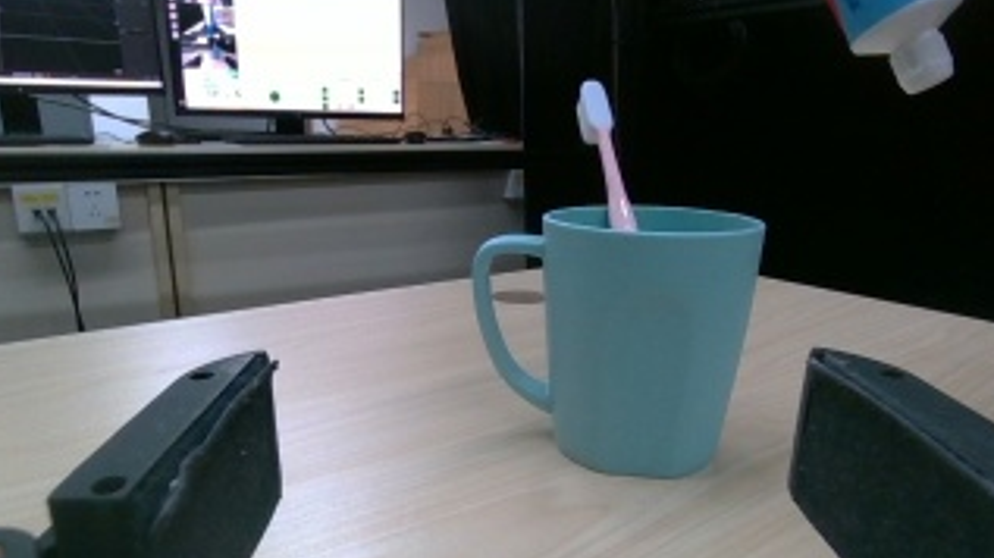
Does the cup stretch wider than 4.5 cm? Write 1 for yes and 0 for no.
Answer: 1
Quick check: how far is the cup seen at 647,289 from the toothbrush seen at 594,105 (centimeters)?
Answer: 12.8
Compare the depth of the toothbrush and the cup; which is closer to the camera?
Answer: cup
